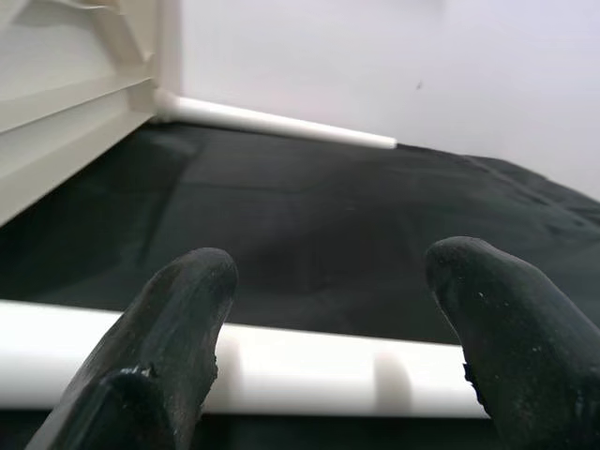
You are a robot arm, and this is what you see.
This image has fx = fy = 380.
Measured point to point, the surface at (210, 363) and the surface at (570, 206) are 56.5cm apart.
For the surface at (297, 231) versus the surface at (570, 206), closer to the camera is the surface at (297, 231).
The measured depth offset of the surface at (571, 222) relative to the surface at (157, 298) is 37.1cm.
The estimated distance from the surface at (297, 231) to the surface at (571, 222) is 34.6cm.
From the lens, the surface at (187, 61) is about 58.0cm away.
